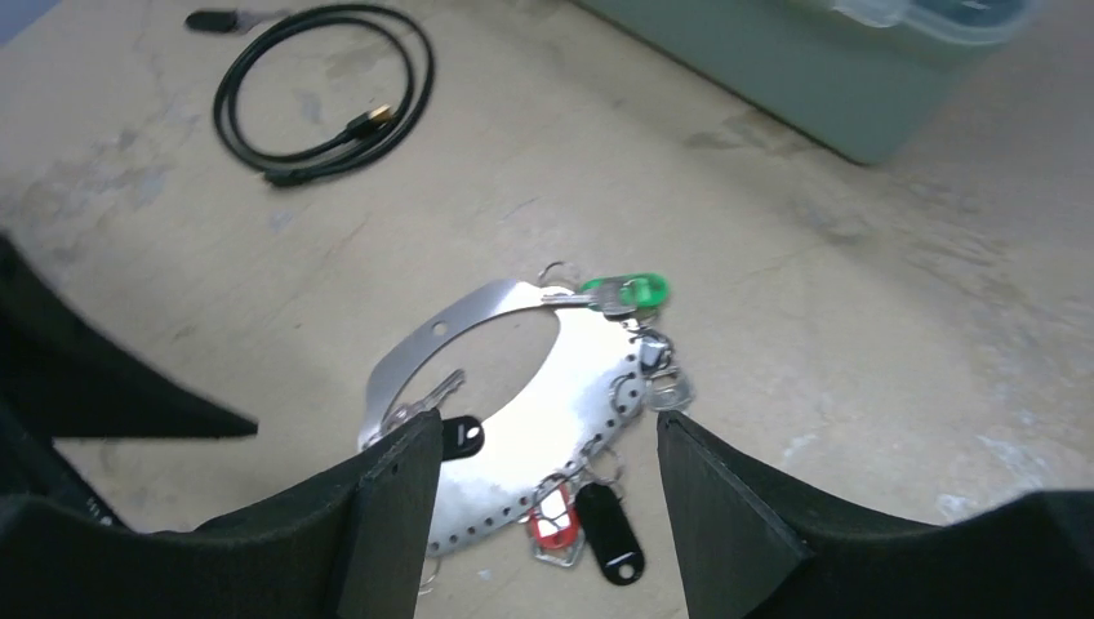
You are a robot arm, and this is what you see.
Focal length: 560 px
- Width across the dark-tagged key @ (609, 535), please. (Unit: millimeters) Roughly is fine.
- 22mm
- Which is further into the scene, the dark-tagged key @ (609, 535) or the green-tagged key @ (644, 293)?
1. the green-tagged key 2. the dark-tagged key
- 1
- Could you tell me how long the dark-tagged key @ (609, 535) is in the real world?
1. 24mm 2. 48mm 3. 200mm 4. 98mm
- 2
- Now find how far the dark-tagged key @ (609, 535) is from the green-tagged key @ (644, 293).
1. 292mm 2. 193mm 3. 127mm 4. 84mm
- 3
